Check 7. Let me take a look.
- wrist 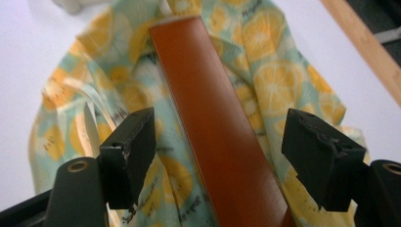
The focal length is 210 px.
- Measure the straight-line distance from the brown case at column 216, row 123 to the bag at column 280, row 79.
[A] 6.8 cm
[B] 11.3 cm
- A
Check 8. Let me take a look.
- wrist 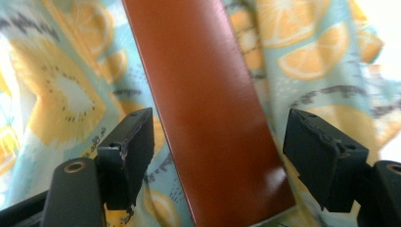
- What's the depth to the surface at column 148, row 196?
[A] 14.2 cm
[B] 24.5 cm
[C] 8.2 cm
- A
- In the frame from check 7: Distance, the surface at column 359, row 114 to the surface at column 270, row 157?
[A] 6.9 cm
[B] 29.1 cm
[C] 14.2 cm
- C
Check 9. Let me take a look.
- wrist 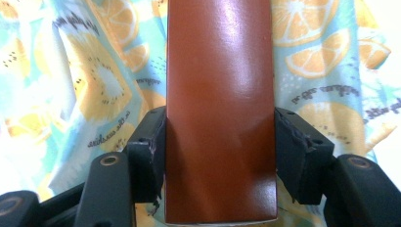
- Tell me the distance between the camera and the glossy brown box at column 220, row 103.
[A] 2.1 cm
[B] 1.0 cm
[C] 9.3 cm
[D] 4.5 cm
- C
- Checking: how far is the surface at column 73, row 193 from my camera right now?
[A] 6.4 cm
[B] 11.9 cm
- A
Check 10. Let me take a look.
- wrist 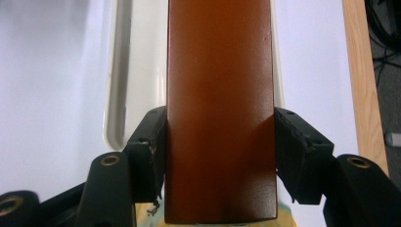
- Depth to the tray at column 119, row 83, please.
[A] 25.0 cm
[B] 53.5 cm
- A
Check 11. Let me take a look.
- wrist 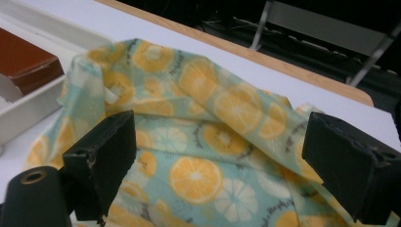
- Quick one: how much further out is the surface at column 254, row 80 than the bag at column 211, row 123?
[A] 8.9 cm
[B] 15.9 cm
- A
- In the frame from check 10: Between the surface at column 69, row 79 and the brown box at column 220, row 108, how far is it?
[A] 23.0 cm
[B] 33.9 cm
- A
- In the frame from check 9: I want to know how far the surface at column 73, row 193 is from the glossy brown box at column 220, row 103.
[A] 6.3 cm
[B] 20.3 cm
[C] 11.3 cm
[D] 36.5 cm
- A
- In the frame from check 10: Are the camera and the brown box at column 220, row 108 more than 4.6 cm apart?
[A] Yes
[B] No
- A
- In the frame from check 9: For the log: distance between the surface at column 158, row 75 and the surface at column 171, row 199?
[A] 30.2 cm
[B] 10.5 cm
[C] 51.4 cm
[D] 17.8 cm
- B
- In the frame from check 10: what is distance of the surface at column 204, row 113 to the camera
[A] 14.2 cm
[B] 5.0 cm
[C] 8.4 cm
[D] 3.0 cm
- C
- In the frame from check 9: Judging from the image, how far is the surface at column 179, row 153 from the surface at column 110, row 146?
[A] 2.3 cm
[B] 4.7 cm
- B
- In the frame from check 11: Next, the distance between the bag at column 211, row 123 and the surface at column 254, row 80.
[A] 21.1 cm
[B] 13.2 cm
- B
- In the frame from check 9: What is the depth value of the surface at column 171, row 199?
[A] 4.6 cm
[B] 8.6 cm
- B
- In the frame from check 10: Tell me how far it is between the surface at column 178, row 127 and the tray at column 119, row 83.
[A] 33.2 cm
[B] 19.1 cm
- B
